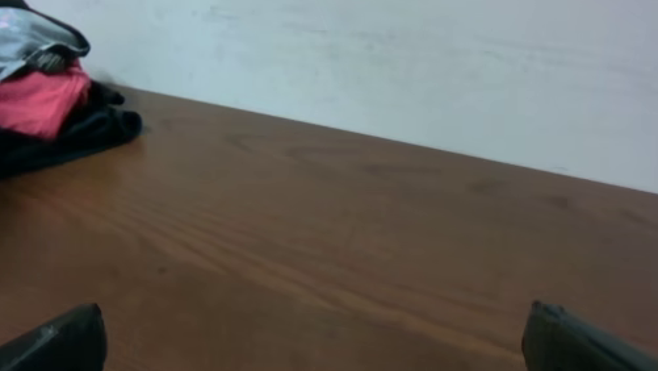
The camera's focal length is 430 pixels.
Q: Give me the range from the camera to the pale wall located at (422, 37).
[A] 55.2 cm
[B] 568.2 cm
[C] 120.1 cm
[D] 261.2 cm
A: [A]
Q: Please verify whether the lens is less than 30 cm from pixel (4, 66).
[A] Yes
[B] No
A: [B]
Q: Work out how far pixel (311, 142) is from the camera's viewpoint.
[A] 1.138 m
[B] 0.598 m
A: [B]
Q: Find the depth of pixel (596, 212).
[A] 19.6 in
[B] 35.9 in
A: [A]
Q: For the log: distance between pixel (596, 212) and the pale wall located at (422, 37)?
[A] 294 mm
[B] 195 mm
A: [A]
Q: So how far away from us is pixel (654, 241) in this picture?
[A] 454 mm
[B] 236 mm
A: [A]
